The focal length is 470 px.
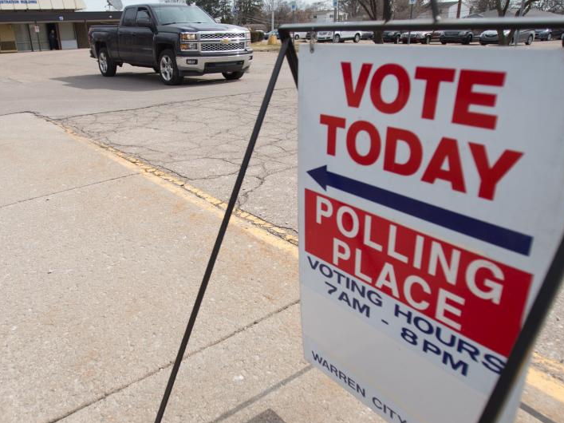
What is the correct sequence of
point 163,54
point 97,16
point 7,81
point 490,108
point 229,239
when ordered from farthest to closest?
point 97,16, point 7,81, point 163,54, point 229,239, point 490,108

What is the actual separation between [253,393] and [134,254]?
171 cm

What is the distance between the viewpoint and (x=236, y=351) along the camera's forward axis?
253 cm

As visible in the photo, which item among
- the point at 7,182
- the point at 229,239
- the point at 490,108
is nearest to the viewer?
the point at 490,108

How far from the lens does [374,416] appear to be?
2166mm

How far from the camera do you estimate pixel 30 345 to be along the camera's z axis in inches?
99.7

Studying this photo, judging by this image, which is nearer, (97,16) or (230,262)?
(230,262)

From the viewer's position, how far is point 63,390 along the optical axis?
222 cm

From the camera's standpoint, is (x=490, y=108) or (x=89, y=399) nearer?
(x=490, y=108)

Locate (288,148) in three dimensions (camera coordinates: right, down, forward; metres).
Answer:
(0.06, -0.85, 6.43)

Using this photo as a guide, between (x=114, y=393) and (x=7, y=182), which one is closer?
(x=114, y=393)

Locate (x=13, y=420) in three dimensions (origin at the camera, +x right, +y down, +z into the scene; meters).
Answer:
(-1.25, 0.97, 2.04)

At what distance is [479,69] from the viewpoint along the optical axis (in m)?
1.18

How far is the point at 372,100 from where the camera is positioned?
1435 millimetres

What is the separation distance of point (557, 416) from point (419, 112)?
1.65 meters

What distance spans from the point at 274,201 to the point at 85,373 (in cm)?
263

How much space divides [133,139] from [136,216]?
3373 mm

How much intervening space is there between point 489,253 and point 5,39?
53434 millimetres

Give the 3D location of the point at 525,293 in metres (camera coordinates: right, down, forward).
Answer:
(0.59, 0.20, 1.21)

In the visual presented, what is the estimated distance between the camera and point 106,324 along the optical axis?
107 inches

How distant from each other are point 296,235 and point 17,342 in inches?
88.4

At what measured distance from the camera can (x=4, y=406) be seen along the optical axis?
2112mm

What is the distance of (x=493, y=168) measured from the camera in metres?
1.19
